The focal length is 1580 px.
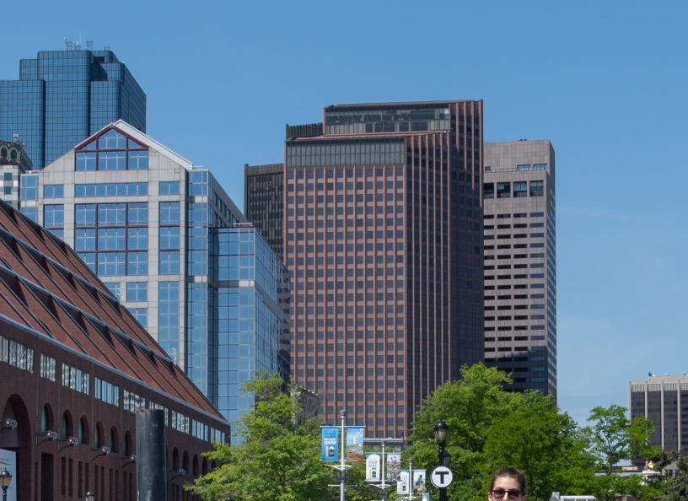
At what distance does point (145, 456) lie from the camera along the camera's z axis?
19664 millimetres

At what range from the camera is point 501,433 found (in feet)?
246

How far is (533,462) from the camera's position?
73534mm

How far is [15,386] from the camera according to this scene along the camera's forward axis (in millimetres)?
75870
